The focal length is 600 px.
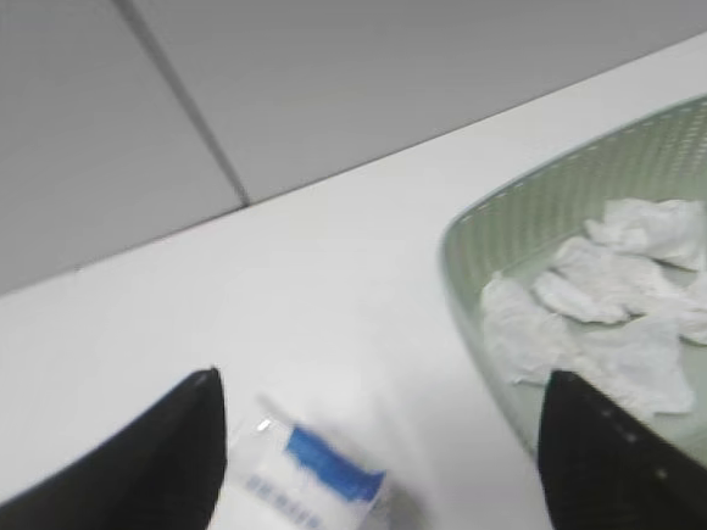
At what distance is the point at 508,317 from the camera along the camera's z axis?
0.345 m

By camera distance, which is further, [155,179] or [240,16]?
[155,179]

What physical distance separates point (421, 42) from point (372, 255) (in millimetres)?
132

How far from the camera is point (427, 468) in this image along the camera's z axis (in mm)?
330

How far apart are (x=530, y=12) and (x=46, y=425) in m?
0.368

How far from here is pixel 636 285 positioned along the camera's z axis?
0.335 m

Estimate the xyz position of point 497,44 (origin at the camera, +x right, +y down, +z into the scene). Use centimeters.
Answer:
(8.5, -13.0, 35.1)

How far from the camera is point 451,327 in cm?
36.0

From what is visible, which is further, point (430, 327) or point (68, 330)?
point (68, 330)

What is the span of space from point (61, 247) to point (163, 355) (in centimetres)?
9.6

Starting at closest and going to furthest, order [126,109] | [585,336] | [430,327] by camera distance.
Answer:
[126,109] < [585,336] < [430,327]

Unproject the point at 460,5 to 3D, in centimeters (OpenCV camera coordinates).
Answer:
(5.5, -13.5, 30.9)

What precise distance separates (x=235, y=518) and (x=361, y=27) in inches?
10.50

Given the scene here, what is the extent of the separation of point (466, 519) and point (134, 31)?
0.285 meters

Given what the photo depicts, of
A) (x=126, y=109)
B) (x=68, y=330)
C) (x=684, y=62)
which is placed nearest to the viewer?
(x=126, y=109)

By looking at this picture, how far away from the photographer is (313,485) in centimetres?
23.4

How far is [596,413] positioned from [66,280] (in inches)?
14.85

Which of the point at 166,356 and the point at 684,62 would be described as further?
the point at 684,62

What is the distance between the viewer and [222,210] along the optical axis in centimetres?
40.5

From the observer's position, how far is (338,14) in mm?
286

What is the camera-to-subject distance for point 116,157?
12.78 inches

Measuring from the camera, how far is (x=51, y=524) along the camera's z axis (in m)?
0.070

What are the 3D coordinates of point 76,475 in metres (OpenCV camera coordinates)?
(-0.037, 0.028, 0.082)
